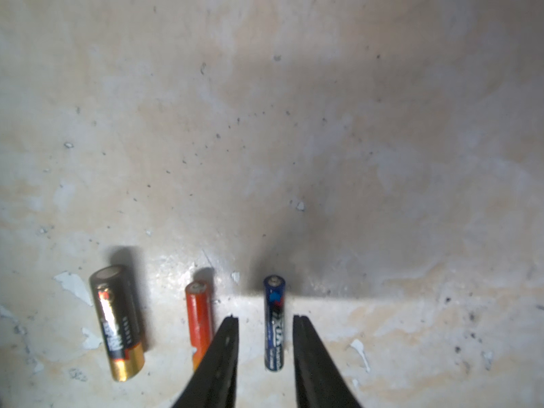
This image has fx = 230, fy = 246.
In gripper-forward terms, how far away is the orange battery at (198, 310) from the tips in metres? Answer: approx. 0.008 m
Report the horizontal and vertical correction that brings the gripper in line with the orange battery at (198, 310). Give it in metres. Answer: 0.029 m to the left, then 0.003 m up
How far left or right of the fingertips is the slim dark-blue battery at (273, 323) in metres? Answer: 0.003 m to the right
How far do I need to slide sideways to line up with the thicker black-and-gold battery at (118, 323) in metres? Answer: 0.064 m to the left
